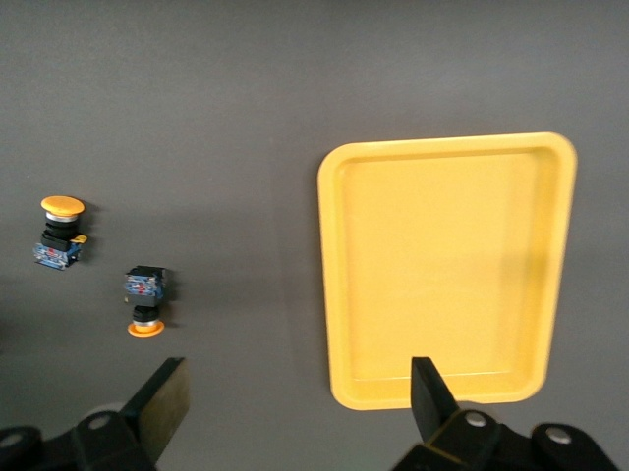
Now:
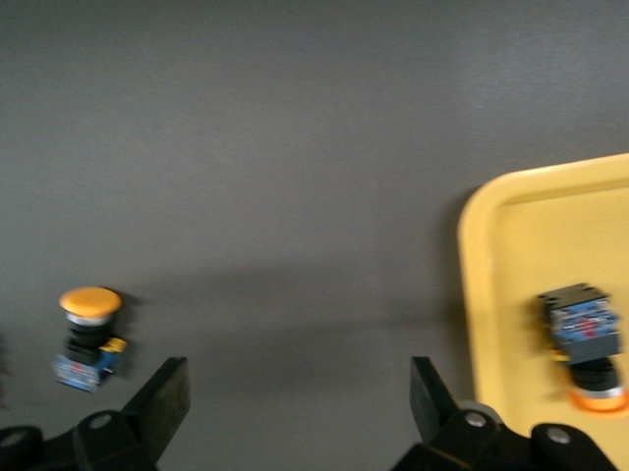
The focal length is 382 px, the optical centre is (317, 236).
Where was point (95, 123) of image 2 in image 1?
[67, 70]
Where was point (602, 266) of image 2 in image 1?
[404, 206]
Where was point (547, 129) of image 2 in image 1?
[379, 118]
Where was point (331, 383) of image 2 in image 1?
[236, 271]
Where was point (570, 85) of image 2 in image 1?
[394, 93]
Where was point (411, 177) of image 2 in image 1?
[295, 139]
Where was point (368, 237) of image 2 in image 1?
[265, 176]
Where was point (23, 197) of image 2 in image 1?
[0, 120]
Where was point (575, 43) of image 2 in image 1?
[398, 67]
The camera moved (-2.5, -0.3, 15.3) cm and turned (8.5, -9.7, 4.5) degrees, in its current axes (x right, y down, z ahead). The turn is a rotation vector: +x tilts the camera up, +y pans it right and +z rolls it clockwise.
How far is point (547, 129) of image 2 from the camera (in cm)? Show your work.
Match in image 1: (379, 118)
Lens distortion: small
Without the rotation = (379, 118) rotated by (-8.5, 9.7, -4.5) degrees = (437, 167)
Shift in x = 437 - 547 = -110 px
Pixels from centre = 437 - 317 = 120 px
Depth = (focal length * move right - pixels from centre * move ahead) / shift = (382 * (-2.5) - 120 * 15.3) / (-110) = (-955 - 1836) / (-110) = -2791 / (-110) = 25.4 cm
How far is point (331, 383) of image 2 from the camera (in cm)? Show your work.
Match in image 1: (236, 271)
Lens distortion: small
Without the rotation = (236, 271) rotated by (-8.5, 9.7, -4.5) degrees = (306, 332)
Shift in y = 332 - 383 = -51 px
Pixels from centre = 332 - 236 = 96 px
Depth = (focal length * move down - pixels from centre * move ahead) / shift = (382 * (-0.3) - 96 * 15.3) / (-51) = (-114.6 - 1468.8) / (-51) = -1583.4 / (-51) = 31.0 cm
